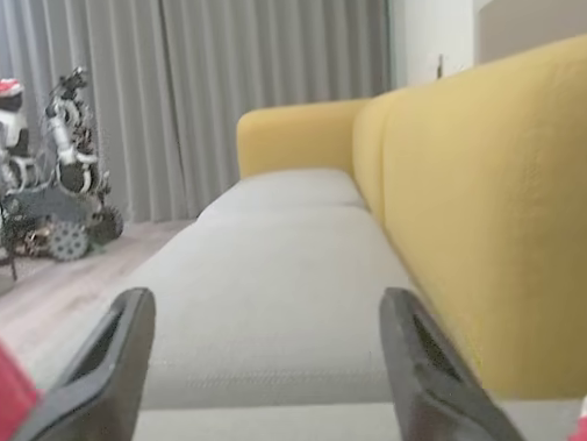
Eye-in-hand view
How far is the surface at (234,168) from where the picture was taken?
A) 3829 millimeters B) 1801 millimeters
A
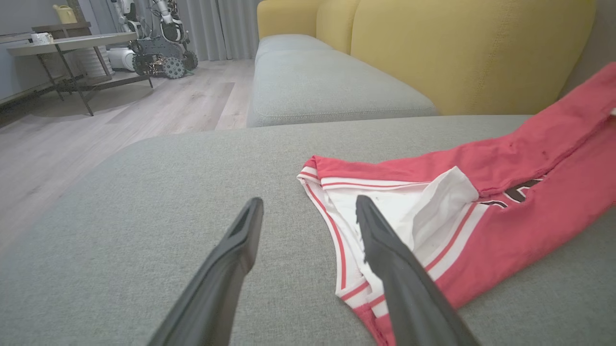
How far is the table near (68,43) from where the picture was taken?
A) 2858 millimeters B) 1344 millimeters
B
